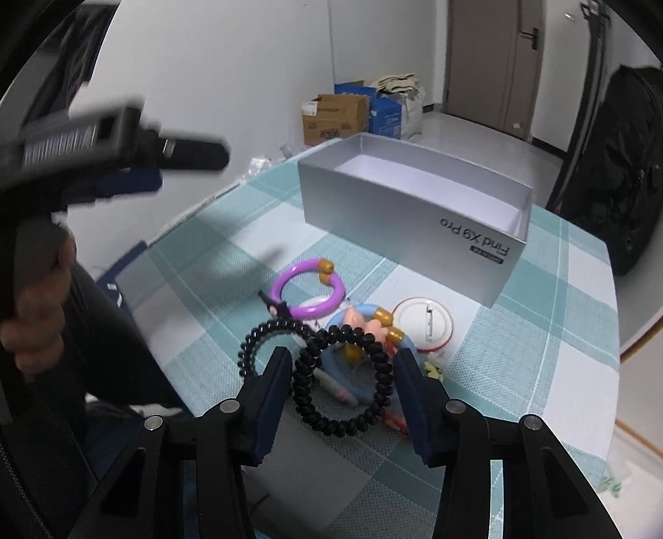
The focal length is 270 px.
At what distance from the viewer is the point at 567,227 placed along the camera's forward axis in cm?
23.2

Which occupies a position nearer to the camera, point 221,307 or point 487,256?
point 487,256

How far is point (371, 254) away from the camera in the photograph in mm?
216

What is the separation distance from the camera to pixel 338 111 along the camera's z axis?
979 mm

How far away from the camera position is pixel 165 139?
8.3 centimetres

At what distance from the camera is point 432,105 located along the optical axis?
204.3cm

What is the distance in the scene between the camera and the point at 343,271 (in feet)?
0.672

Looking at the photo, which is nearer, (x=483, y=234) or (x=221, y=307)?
(x=483, y=234)

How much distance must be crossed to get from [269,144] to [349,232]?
1.047 m

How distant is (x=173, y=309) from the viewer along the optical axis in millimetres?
187

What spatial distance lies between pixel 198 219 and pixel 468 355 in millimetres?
286

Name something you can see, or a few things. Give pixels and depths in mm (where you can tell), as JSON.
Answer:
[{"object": "open silver box", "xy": [416, 212], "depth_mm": 166}, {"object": "white round badge", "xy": [425, 326], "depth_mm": 162}, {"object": "pink charm", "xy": [359, 321], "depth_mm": 138}, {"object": "purple ring bracelet", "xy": [309, 286]}]

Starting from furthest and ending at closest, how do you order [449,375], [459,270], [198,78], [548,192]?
[548,192] > [198,78] > [459,270] > [449,375]

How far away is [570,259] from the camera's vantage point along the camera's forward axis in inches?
7.70

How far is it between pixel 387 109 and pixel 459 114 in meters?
1.369

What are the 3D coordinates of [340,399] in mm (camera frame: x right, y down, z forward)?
(4, 67, 128)

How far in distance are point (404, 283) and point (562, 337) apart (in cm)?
13.5

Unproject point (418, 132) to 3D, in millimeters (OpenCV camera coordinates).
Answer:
(543, -879, 1495)
